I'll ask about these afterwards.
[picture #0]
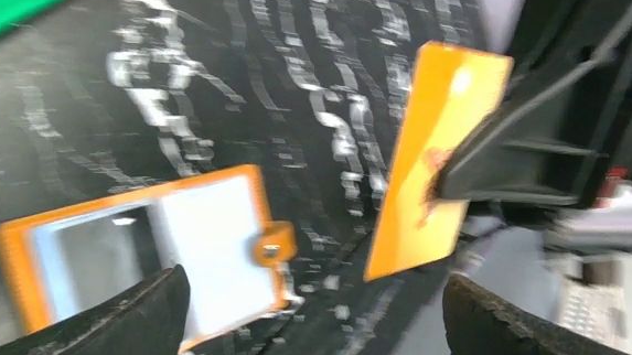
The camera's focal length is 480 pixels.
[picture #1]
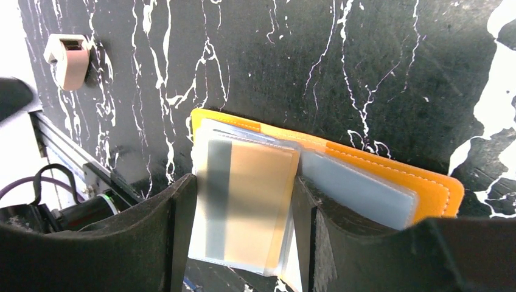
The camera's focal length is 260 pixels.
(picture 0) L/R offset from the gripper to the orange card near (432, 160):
Right: 4.5 centimetres.
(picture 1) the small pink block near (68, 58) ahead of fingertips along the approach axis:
16.1 centimetres.
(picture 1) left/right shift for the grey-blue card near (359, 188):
Right: 5.4 centimetres.
